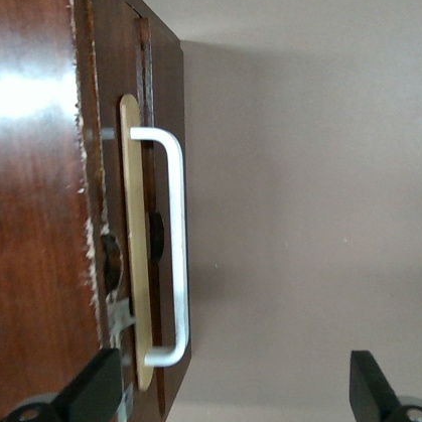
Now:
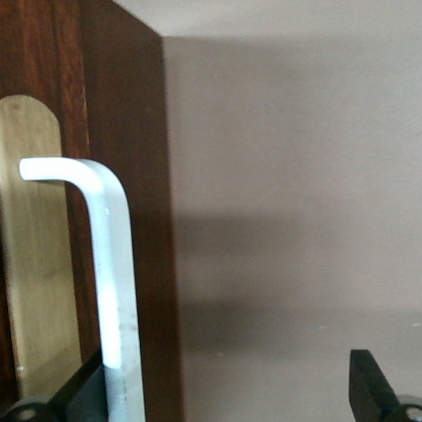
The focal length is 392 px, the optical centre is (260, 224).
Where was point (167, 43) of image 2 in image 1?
[183, 45]
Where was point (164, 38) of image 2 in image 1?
[181, 42]
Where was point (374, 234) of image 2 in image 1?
[319, 180]
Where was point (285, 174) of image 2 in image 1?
[263, 141]
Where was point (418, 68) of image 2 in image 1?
[348, 77]
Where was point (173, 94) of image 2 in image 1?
[186, 81]
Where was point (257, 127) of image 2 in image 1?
[245, 108]
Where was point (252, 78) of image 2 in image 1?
[243, 75]
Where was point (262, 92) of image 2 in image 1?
[249, 85]
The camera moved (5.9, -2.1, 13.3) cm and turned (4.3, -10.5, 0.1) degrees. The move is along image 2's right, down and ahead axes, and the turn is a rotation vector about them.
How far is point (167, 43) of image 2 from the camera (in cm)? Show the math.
In image 1: (183, 45)
Lens distortion: small
Without the rotation = (183, 45) rotated by (-4.3, 10.5, -0.1) degrees = (257, 82)
Parallax in x = 257 - 167 = 90 px
Pixels from centre = 257 - 260 = -3 px
Depth = (focal length * move right - pixels from centre * move ahead) / parallax = (392 * 5.9 - (-3) * 13.3) / 90 = (2312.8 - (-39.9)) / 90 = 2352.7 / 90 = 26.1 cm
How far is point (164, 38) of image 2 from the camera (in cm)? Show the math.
In image 1: (181, 42)
Lens distortion: small
Without the rotation = (181, 42) rotated by (-4.3, 10.5, -0.1) degrees = (255, 80)
Parallax in x = 255 - 164 = 91 px
Pixels from centre = 255 - 260 = -5 px
Depth = (focal length * move right - pixels from centre * move ahead) / parallax = (392 * 5.9 - (-5) * 13.3) / 91 = (2312.8 - (-66.5)) / 91 = 2379.3 / 91 = 26.1 cm
